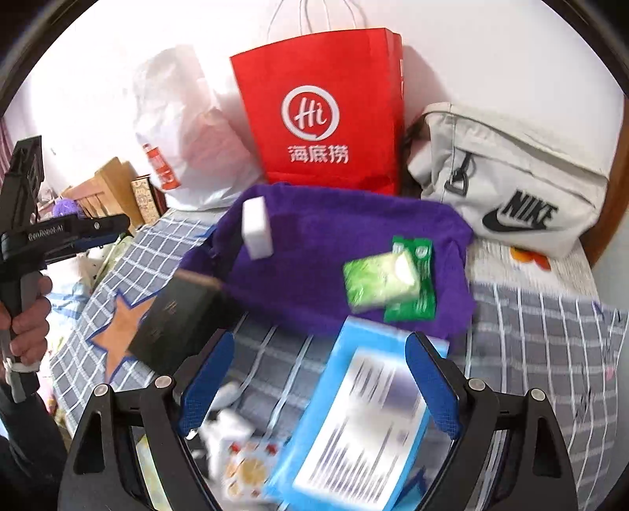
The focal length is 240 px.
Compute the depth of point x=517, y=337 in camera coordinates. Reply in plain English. The distance between the camera and point x=517, y=337 comes out to 199 millimetres.
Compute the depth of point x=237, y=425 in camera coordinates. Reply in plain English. The distance between the camera and point x=237, y=425 comes out to 173 millimetres.
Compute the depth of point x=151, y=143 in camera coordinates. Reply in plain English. The distance between the camera and point x=151, y=143 comes out to 297 millimetres.
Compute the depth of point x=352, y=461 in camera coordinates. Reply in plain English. The distance between the camera and point x=352, y=461 comes out to 121 millimetres.
